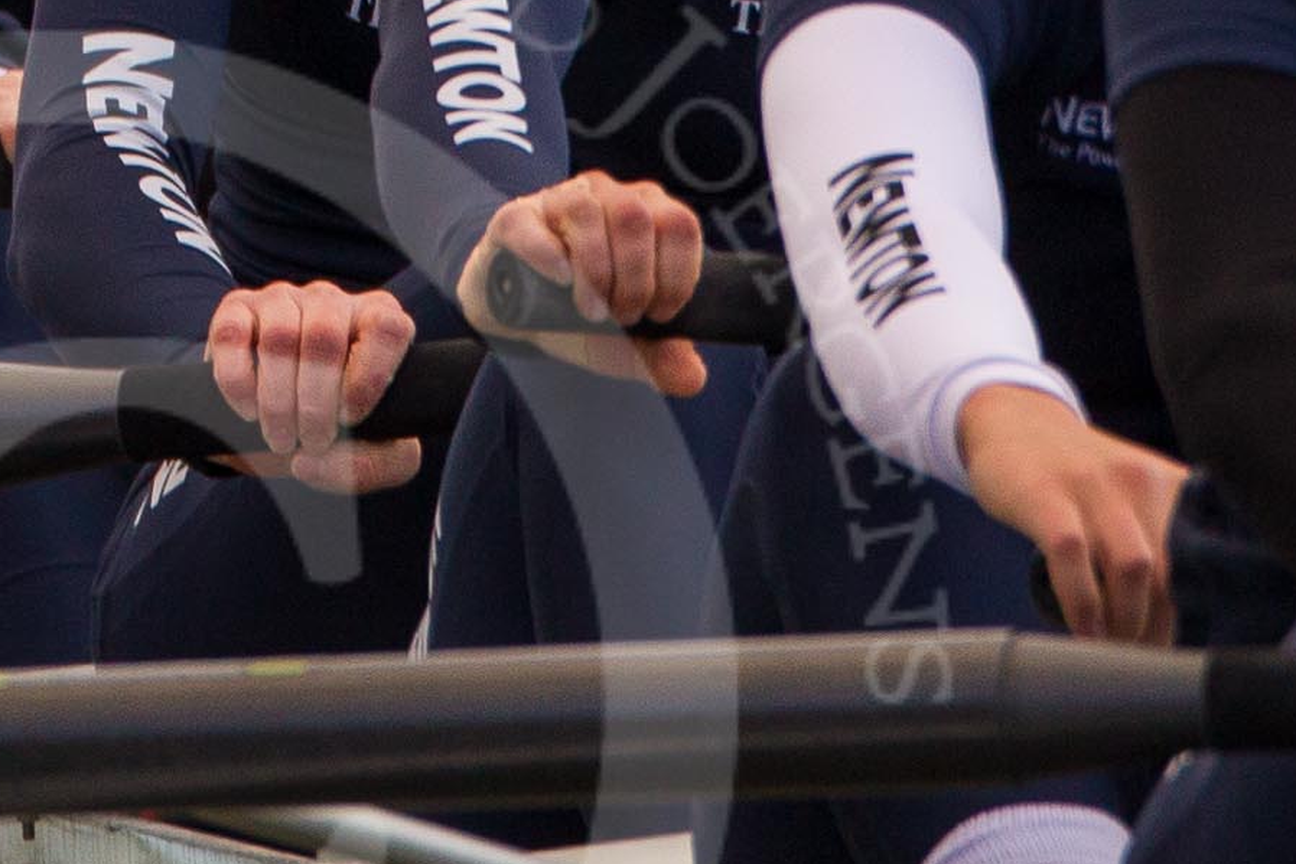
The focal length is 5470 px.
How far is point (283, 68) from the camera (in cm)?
352.6
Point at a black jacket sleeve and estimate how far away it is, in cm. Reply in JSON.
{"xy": [1273, 331], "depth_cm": 253.3}
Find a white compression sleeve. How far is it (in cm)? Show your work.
Pixel: (899, 225)
Opposite edges: (846, 9), (957, 483)
Span in pixels = sqrt((957 - 846)**2 + (483 - 9)**2) = 487 px
Actual span ~ 25.1 cm
Depth = focal length * actual span / span in pixels = 5470 * 25.1 / 487 = 281.9 cm
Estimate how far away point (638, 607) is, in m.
3.13
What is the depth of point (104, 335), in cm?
319.4
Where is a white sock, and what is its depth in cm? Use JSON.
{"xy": [1028, 863], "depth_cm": 280.0}
